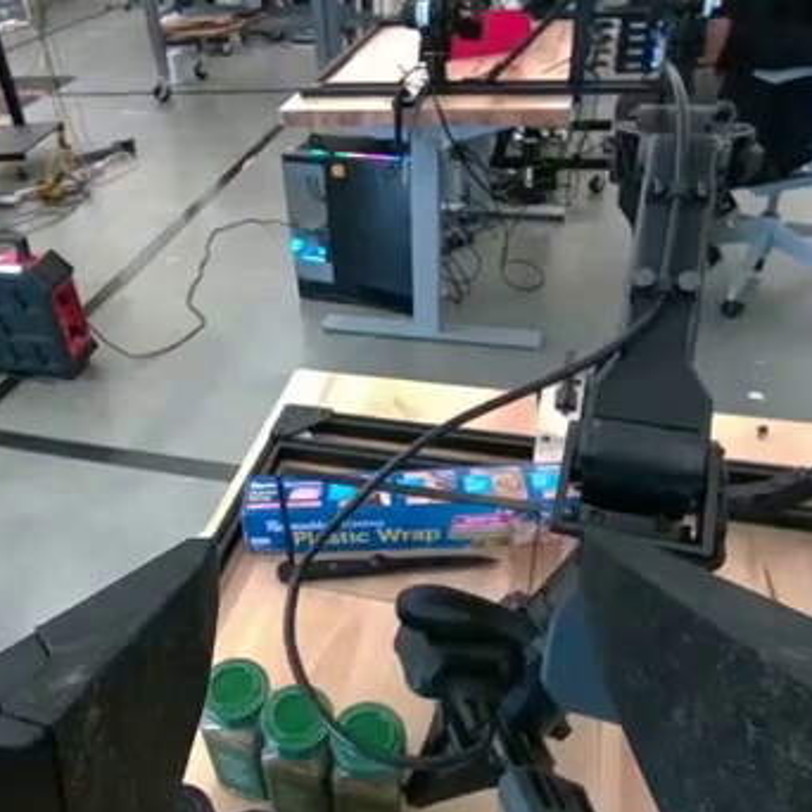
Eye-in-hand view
In the wrist camera image, the vertical offset of the green-lidded spice jar near (x=236, y=687) from the gripper's pointing line is 262 millimetres down.
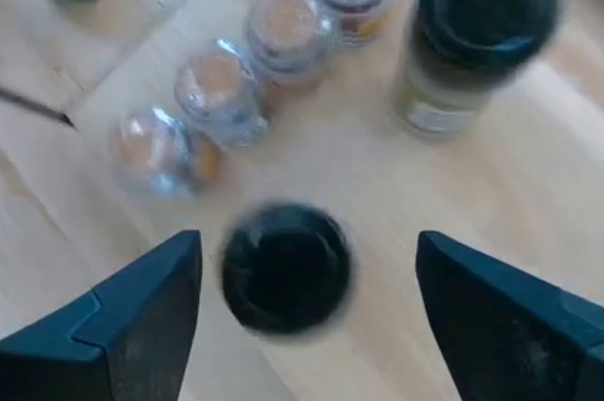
In the wrist camera image, the vertical offset of the black-lidded jar near (x=484, y=18) from the gripper's pointing line is 48 millimetres up.
